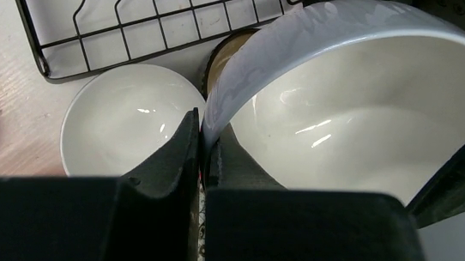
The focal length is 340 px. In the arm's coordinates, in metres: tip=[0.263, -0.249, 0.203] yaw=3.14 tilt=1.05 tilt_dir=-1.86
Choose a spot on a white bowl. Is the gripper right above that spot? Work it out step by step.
White bowl: pixel (131, 109)
Going straight down, the gripper lands at: (130, 117)
Gap right in the image ≈ 0.001 m
Gap up in the image ≈ 0.007 m
Image right, in the arm's axes = (cos(yaw), sin(yaw)) = (cos(3.14), sin(3.14)) = (-1.000, 0.002)
Image up, in the arm's axes = (-sin(yaw), cos(yaw)) = (-0.002, -1.000)
Move = gap right × image right + gap up × image up = 0.001 × (-1.000, 0.002) + 0.007 × (-0.002, -1.000) = (-0.001, -0.007) m
New position = tip + move = (0.263, -0.249) + (-0.001, -0.007) = (0.262, -0.256) m
Length of the move = √((-0.001)² + (-0.007)²) = 0.007 m
Lined up (within 0.02 m)? 0.007 < 0.02, so yes
